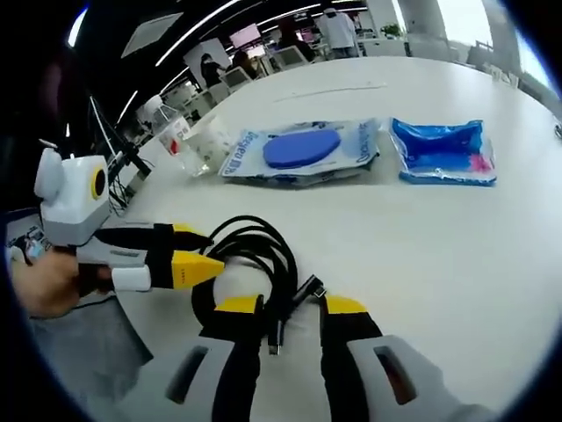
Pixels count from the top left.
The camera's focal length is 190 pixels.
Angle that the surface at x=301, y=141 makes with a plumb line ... 89°
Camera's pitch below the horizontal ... 46°
